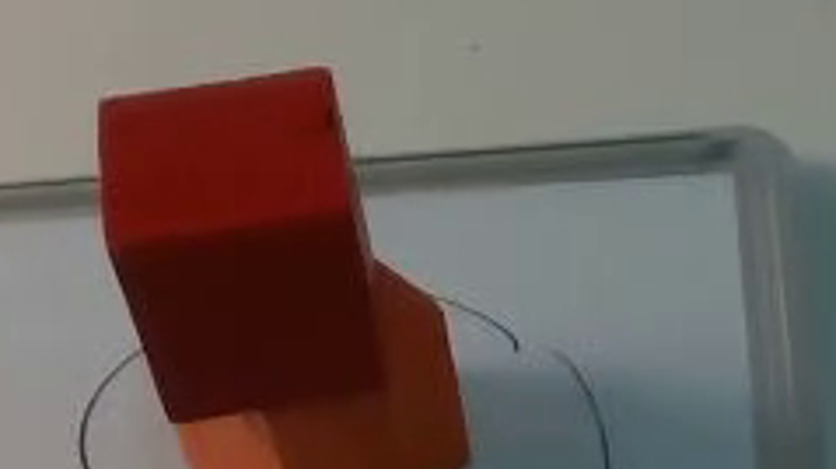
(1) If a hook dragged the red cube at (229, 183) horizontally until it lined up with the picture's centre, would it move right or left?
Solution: Right
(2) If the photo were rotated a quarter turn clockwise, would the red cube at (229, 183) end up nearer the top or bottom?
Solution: Top
